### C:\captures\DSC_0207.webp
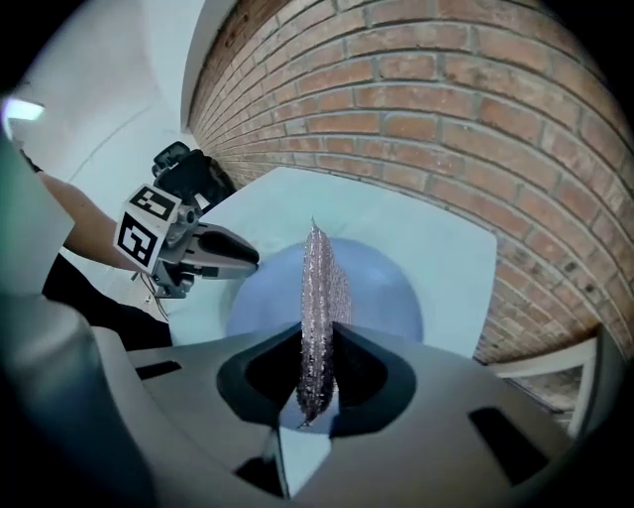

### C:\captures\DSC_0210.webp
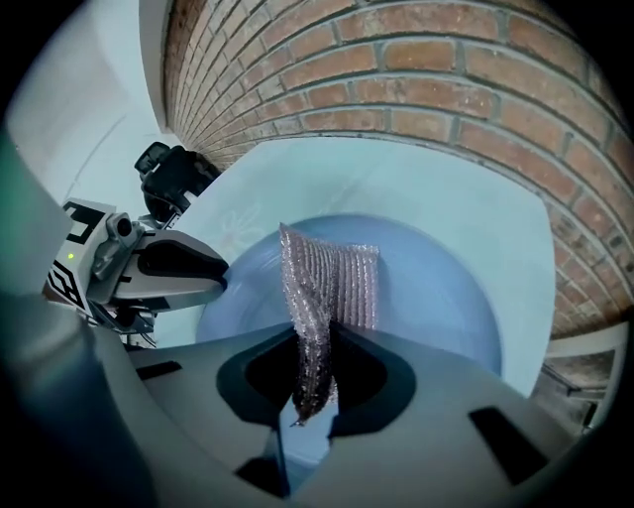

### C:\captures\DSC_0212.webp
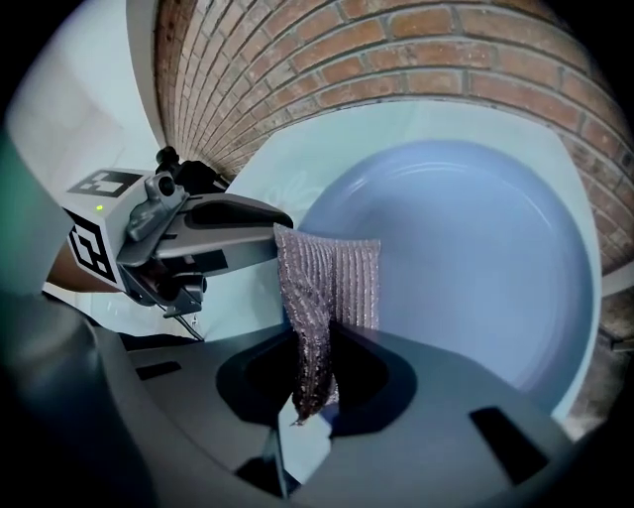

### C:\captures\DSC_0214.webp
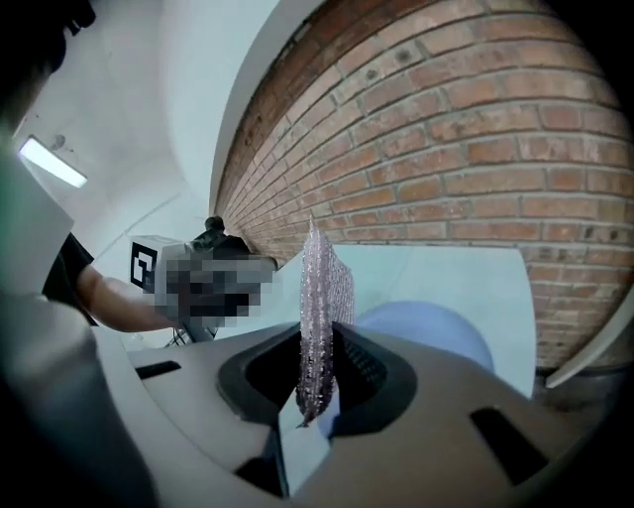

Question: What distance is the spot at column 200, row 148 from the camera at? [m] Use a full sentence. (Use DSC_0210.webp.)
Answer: The spot at column 200, row 148 sits 1.087 metres from the camera.

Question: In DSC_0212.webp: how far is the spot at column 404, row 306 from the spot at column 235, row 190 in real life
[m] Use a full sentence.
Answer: The segment joining the spot at column 235, row 190 and the spot at column 404, row 306 has a length of 0.490 metres.

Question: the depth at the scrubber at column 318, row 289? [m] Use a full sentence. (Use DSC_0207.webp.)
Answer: The scrubber at column 318, row 289 has a depth from the camera of 0.099 metres.

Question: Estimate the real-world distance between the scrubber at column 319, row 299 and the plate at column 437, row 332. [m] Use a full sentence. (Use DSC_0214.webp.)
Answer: Taking depth into account, the scrubber at column 319, row 299 and the plate at column 437, row 332 are 0.219 metres apart.

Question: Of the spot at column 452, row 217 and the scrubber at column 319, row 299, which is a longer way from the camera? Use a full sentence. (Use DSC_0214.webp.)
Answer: Measured from the camera, the farther of the spot at column 452, row 217 and the scrubber at column 319, row 299 is the spot at column 452, row 217.

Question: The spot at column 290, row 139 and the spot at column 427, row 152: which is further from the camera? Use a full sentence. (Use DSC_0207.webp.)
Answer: Between the spot at column 290, row 139 and the spot at column 427, row 152, the greater distance from the camera belongs to the spot at column 290, row 139.

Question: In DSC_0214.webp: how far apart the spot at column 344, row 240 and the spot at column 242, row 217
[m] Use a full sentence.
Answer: A string stretched from the spot at column 344, row 240 to the spot at column 242, row 217 would measure 1.136 metres.

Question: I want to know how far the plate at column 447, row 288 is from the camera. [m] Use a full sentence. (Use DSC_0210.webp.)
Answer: Measured from the camera, the plate at column 447, row 288 is 0.085 metres away.

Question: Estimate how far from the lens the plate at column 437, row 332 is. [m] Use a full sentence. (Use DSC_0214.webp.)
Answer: The plate at column 437, row 332 sits 0.178 metres from the camera.

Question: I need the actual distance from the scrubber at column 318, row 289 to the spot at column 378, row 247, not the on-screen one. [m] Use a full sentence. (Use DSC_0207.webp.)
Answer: The direct distance between the scrubber at column 318, row 289 and the spot at column 378, row 247 works out to 0.180 metres.

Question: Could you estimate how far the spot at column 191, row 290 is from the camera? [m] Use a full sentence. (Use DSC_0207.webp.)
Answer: Along the camera's viewing axis, the spot at column 191, row 290 is 0.277 metres out.

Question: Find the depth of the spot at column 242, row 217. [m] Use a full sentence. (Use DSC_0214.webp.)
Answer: The estimated depth of the spot at column 242, row 217 from the camera is 1.327 metres.

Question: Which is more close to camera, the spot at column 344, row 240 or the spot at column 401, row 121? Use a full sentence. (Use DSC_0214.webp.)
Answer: The nearer to the camera, of the spot at column 344, row 240 and the spot at column 401, row 121, is the spot at column 401, row 121.

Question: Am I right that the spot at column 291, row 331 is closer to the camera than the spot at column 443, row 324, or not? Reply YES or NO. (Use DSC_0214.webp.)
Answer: YES

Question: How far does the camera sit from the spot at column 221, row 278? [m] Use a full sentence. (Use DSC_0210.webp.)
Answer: The distance from the camera to the spot at column 221, row 278 is 0.137 metres.

